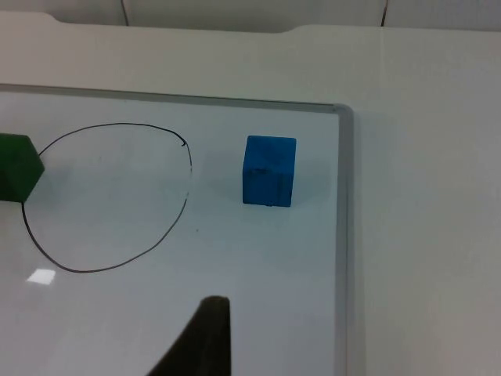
**Check the length of the blue cube seen at <270, 156>. Give it in mm. Roughly is fine.**
68

**For the blue cube seen at <270, 156>, is its width over 100 millimeters?**
nope

